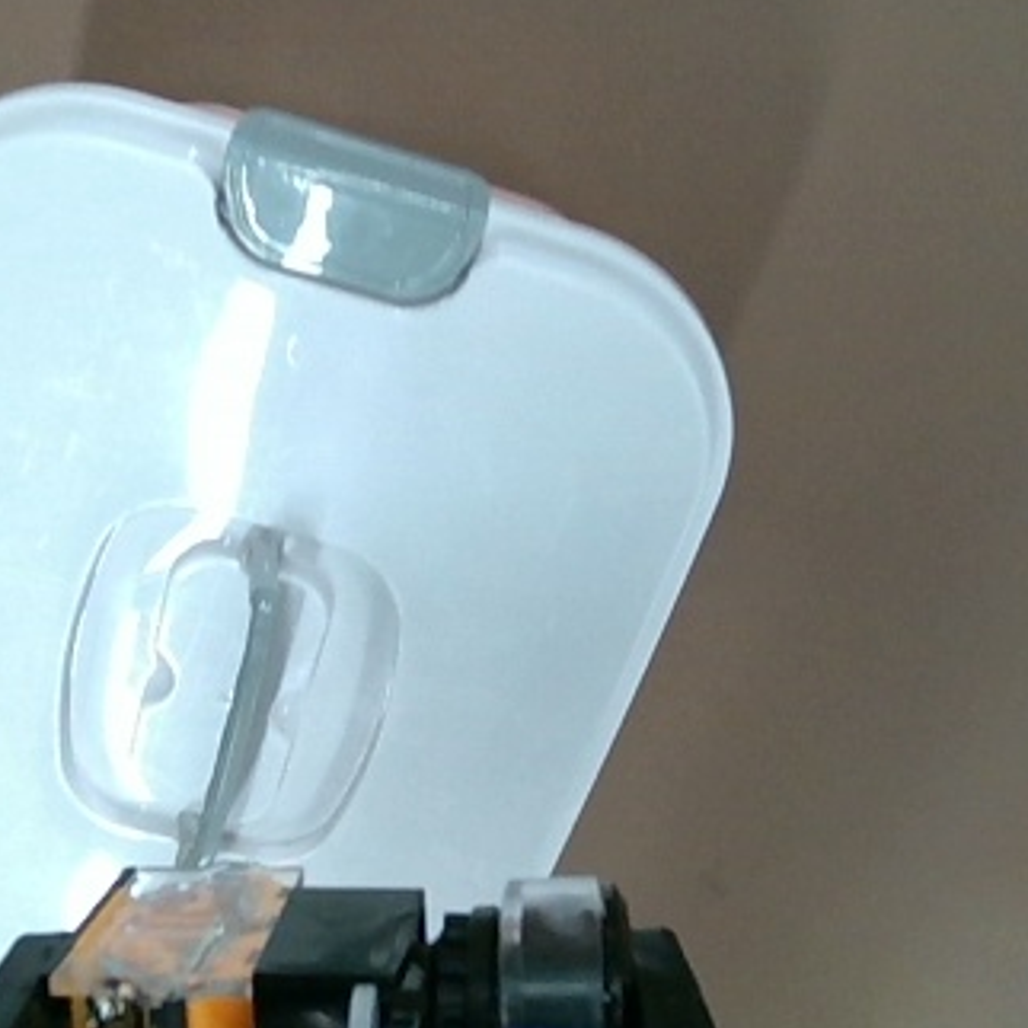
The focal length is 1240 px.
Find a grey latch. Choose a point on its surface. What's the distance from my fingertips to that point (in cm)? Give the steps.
Where the fingertips would meet: pixel (343, 978), depth ≈ 16.4 cm
Grey latch: pixel (349, 212), depth ≈ 30.5 cm
Ahead = object depth - fingertip depth = 30.5 - 16.4 = 14.1 cm
Right of the fingertips ≈ -0.8 cm
Down from the fingertips ≈ -13.8 cm
Distance = √(ahead² + right² + down²) = √(14.1² + (-0.8)² + (-13.8)²) = 19.7 cm
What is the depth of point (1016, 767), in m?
0.570
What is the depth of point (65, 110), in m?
0.302
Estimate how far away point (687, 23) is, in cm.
42.6
